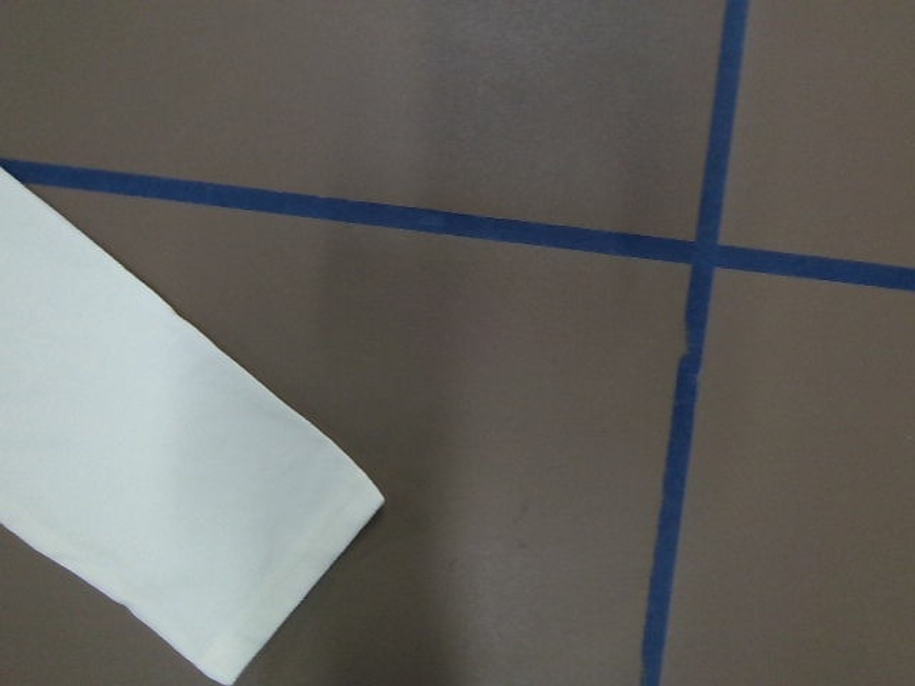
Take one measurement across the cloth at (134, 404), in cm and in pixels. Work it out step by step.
Real size ~ 12.7 cm
Opposite edges: (22, 538), (197, 330)
Size in pixels = sqrt((197 - 22)**2 + (538 - 330)**2) = 272 px
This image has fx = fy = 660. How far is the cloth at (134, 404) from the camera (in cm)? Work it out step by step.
Depth = focal length * real size / size in pixels = 660 * 12.7 / 272 = 30.8 cm
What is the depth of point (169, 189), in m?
0.30
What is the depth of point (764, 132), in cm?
28.7
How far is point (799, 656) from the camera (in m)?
0.29
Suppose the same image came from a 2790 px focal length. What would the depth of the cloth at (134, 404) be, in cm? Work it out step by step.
Depth = focal length * real size / size in pixels = 2790 * 12.7 / 272 = 130.3 cm
